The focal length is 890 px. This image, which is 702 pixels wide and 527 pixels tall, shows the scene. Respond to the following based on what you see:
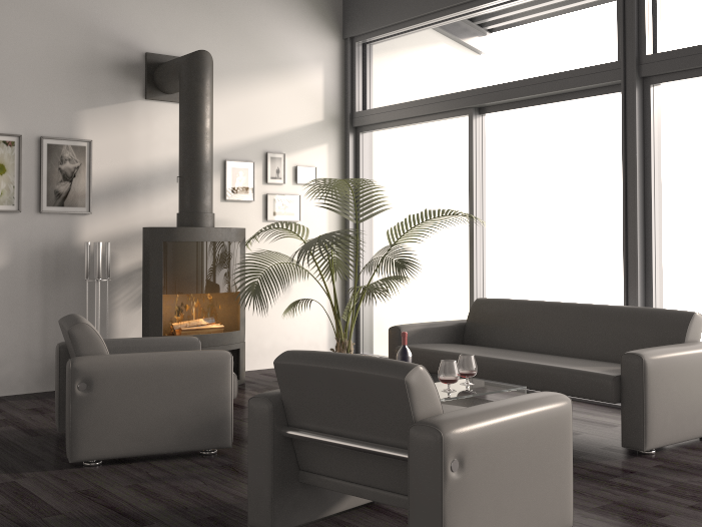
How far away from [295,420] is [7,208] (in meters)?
4.10

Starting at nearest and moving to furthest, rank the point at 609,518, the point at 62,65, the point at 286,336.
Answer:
1. the point at 609,518
2. the point at 62,65
3. the point at 286,336

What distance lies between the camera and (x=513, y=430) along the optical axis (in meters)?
3.07

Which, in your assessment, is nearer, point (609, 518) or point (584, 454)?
point (609, 518)

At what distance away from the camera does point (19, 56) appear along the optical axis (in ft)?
21.7

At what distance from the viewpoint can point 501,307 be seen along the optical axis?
629 centimetres

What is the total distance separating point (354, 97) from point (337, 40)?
1.89 feet

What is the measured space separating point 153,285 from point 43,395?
1.13 meters

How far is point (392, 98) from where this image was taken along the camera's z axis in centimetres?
879

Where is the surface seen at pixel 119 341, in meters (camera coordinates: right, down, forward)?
(-1.37, 0.46, 5.32)

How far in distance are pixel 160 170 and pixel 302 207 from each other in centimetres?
143

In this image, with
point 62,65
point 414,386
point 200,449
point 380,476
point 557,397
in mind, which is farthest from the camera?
point 62,65

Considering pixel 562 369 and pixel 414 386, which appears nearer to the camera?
pixel 414 386

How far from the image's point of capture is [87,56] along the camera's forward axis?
22.7 ft

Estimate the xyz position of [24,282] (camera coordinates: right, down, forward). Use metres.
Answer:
(-2.43, 0.13, 6.69)

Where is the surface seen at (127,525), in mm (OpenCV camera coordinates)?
(-879, 1030, 3578)

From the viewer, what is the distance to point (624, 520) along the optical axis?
358 cm

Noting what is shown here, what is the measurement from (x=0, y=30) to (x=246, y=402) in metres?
3.28

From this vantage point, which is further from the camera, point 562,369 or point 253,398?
point 562,369

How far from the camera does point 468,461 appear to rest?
288cm

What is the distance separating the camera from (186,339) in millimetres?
5468

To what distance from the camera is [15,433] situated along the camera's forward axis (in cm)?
532

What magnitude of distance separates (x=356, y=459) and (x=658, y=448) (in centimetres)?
233
